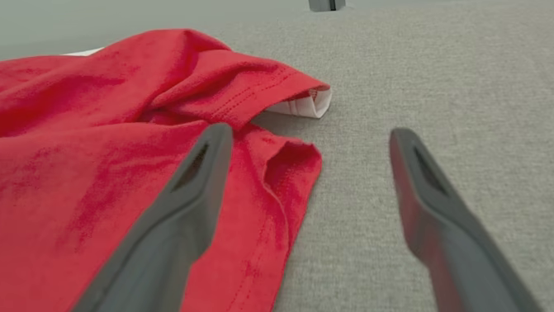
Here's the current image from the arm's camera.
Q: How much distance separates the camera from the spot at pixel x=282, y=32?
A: about 350 mm
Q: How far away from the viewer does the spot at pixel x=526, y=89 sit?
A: about 226 mm
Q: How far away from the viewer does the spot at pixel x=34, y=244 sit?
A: about 202 mm
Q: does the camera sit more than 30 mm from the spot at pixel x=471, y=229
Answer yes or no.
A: yes
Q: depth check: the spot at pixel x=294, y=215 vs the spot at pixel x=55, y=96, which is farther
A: the spot at pixel x=55, y=96
